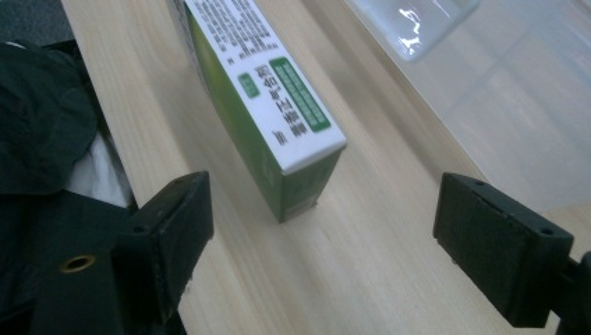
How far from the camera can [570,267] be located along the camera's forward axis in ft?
0.210

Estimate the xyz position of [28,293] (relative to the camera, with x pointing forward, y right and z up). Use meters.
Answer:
(0.219, -0.193, -0.091)

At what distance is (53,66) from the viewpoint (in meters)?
0.287

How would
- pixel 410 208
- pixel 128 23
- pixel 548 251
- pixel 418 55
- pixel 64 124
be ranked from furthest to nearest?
pixel 64 124, pixel 128 23, pixel 410 208, pixel 418 55, pixel 548 251

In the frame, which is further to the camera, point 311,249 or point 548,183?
point 548,183

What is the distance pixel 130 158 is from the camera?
0.194 m

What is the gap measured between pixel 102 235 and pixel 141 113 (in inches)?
4.34

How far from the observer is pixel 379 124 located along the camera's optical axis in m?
0.223

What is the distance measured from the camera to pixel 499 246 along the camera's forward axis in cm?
7.3

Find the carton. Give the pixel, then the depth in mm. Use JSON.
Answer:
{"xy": [269, 98], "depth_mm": 110}

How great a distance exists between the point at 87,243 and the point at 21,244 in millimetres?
41

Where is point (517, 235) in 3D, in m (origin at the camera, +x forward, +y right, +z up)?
(0.067, 0.050, -0.015)

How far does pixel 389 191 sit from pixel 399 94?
8.2 cm

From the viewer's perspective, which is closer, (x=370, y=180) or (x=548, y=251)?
(x=548, y=251)

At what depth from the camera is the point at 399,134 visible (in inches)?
8.75

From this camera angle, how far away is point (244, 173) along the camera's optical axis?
0.199 metres

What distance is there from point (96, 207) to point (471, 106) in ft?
1.011

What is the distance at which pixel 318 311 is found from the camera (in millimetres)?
173
